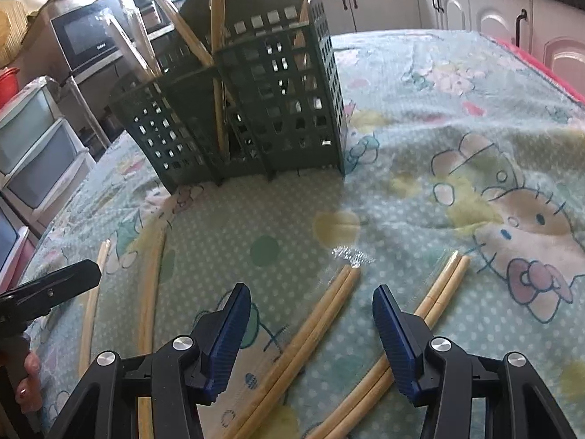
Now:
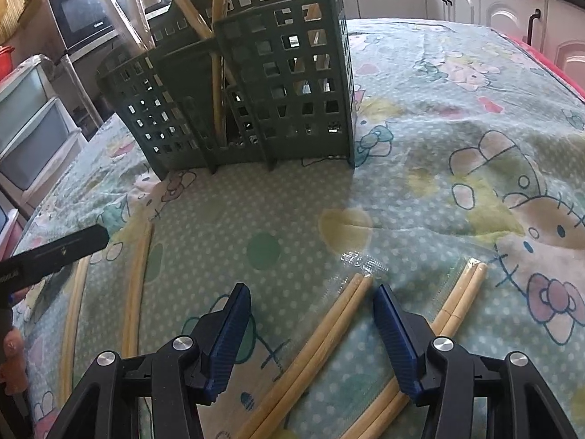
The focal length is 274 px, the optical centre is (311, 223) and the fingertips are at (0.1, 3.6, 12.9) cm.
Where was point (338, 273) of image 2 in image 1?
[330, 266]
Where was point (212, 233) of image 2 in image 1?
[219, 238]
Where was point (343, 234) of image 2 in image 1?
[335, 233]
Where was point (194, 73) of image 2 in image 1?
[198, 95]
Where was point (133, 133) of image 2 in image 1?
[145, 152]
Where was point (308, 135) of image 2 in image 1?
[302, 147]
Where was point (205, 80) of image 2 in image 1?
[207, 101]
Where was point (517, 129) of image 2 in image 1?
[497, 129]
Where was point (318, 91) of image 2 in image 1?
[308, 109]
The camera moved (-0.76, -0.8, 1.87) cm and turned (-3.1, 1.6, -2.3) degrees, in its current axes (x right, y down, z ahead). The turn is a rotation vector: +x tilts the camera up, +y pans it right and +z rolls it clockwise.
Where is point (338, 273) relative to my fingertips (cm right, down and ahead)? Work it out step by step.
Match in image 1: (330, 266)
Lens distortion: small
With the camera's turn undone = (330, 266) rotated by (3.1, -1.6, 2.3) degrees = (321, 251)
Shift in y = 251 − 273 = -22 px
Pixels from centre = 251 − 223 = 28 px
Depth = (focal length × move down − pixels from centre × move ahead) / shift = (274 × (-0.8) − 28 × 1.87) / (-22) = (-219.2 − 52.36) / (-22) = -271.56 / (-22) = 12.3 cm
Right of the camera = (x − centre x) × depth / focal length = (338 − 311) × 12.3 / 274 = 1.2 cm
Down from the camera = (y − centre y) × depth / focal length = (273 − 223) × 12.3 / 274 = 2.2 cm
Offset = (right, down, depth) − fingertips = (1.2, 2.2, 12.3) − (0.1, 3.6, 12.9) = (1.1, -1.4, -0.6) cm
Between the fingers? maybe
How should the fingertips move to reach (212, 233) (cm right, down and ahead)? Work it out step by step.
Match in image 1: (219, 238)
Lens distortion: small
With the camera's turn undone = (219, 238) rotated by (3.1, -1.6, 2.3) degrees = (210, 219)
Shift in y = 219 − 233 = -14 px
Pixels from centre = 219 − 223 = -4 px
Depth = (focal length × move down − pixels from centre × move ahead) / shift = (274 × (-0.8) − (-4) × 1.87) / (-14) = (-219.2 − (-7.48)) / (-14) = -211.72 / (-14) = 15.1 cm
Right of the camera ≈ -5.8 cm
Down from the camera ≈ 0.6 cm
Offset = (right, down, depth) − fingertips = (-5.8, 0.6, 15.1) − (0.1, 3.6, 12.9) = (-5.9, -3.0, 2.2) cm
Between the fingers? no
